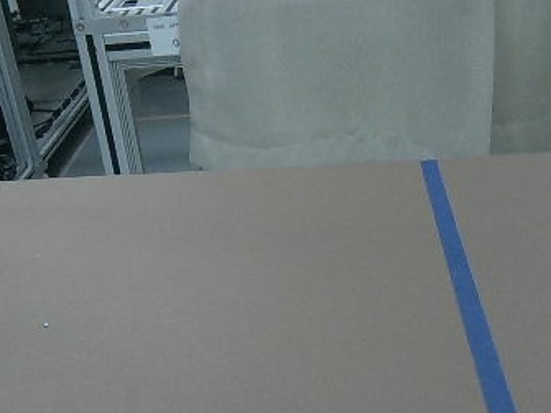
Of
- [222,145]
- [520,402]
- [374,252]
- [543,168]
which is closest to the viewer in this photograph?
[520,402]

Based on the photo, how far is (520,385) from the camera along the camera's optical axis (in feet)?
0.984

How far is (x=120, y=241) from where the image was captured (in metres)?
0.438

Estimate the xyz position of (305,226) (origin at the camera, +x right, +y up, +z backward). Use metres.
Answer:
(0.017, -0.011, -0.432)

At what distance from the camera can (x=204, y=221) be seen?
45.0cm

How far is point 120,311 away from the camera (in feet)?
1.223

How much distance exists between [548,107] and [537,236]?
0.740 m

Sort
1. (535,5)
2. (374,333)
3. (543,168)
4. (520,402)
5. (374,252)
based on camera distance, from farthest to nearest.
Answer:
(535,5), (543,168), (374,252), (374,333), (520,402)

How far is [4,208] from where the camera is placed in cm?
48.6

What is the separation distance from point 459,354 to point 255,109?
31.23 inches

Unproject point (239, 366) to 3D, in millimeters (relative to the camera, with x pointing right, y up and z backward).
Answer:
(-16, -69, -326)

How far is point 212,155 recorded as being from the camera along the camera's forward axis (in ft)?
3.707

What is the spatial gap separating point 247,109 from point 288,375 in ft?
2.601

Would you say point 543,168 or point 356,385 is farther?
point 543,168

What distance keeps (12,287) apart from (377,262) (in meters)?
0.193

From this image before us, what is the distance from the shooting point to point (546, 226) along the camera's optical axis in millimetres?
409

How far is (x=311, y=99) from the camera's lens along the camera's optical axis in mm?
1088

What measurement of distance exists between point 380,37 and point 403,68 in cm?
5.2

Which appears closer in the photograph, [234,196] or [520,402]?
[520,402]

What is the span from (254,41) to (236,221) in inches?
24.97

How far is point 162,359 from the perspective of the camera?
33.6cm

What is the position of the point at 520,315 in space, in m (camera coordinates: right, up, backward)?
(0.110, -0.049, -0.341)

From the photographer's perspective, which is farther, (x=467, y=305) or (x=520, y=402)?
(x=467, y=305)
